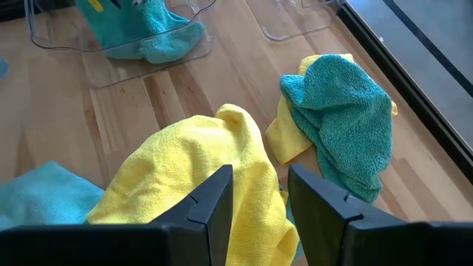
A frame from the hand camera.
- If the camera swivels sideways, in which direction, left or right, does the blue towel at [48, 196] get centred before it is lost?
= left
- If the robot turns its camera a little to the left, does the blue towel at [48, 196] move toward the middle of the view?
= yes
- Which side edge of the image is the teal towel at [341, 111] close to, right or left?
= right
